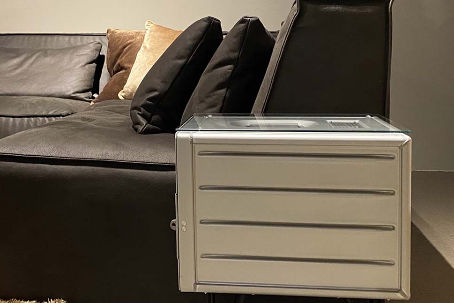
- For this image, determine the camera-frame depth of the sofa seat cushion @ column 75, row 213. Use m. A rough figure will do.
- 2.4 m
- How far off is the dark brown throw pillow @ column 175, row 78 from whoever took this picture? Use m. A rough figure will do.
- 2.6 m
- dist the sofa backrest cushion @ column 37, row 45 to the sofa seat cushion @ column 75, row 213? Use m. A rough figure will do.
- 1.9 m
